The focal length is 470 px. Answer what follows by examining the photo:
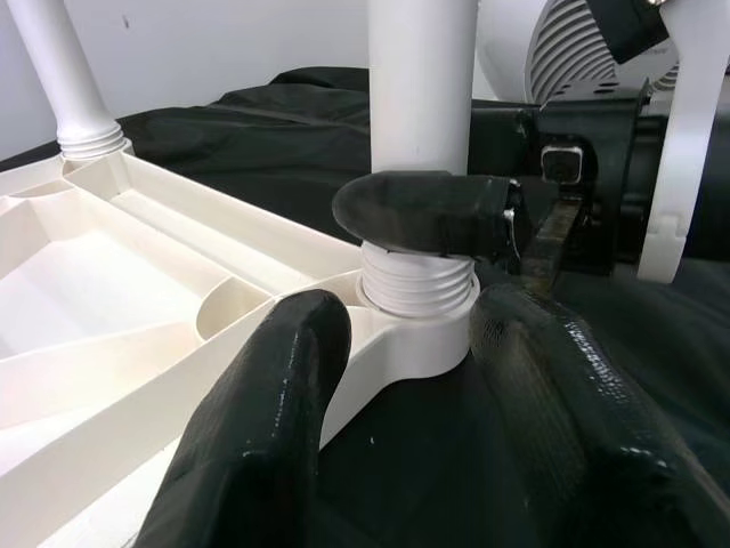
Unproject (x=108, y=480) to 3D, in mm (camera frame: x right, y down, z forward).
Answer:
(-88, 70, 153)

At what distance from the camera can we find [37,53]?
330 millimetres

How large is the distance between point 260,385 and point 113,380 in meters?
0.156

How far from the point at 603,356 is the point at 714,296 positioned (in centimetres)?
21.6

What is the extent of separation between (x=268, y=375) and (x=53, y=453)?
0.400ft

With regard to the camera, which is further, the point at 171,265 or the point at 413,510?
the point at 171,265

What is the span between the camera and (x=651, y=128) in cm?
12.8

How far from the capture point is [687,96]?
116mm

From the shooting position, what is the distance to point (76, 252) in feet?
0.980

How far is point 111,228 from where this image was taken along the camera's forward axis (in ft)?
0.985

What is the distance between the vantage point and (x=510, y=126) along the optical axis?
0.150 m

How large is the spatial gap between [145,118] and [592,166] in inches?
19.28

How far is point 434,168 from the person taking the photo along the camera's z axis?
0.149 m

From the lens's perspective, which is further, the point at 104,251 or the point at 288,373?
the point at 104,251

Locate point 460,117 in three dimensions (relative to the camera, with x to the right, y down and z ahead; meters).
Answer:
(0.028, -0.048, 0.145)

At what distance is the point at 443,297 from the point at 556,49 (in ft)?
1.292

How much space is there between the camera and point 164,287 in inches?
10.20

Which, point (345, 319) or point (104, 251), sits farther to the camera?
point (104, 251)

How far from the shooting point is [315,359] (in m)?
0.077

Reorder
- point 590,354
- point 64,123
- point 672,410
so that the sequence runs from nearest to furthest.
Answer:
point 590,354 < point 672,410 < point 64,123

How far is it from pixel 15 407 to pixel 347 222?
151mm

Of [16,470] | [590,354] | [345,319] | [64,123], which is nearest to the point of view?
[590,354]

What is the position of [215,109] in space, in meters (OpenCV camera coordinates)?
(-0.173, -0.179, 0.515)
